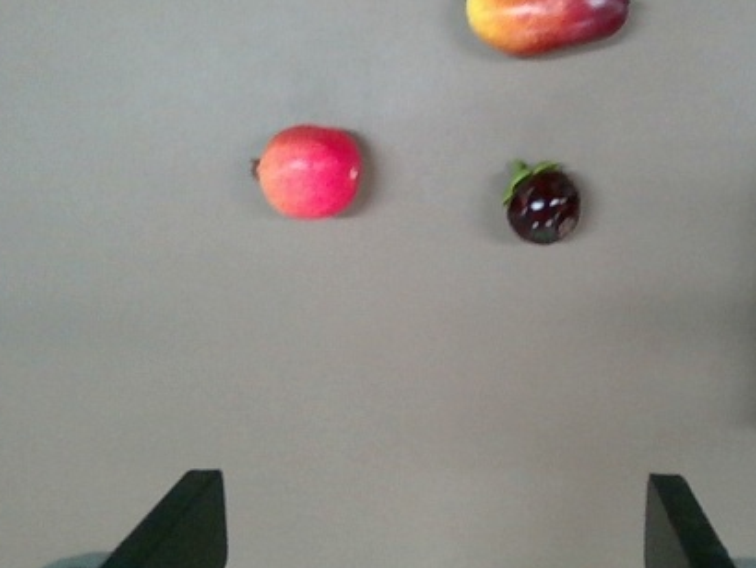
Q: Along the hand's own axes, what displacement gets it to the small dark purple fruit in m?
A: right by 0.057 / up by 0.059 / forward by 0.392
